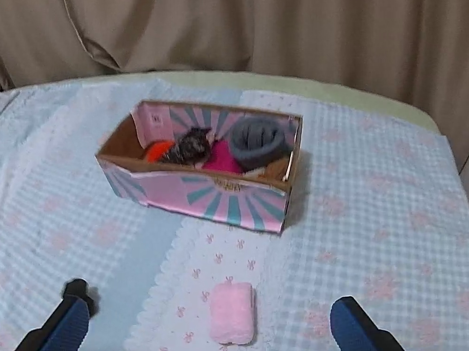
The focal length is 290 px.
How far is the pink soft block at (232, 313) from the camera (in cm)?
35.1
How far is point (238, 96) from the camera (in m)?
0.685
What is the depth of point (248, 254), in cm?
41.8
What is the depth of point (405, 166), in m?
0.481
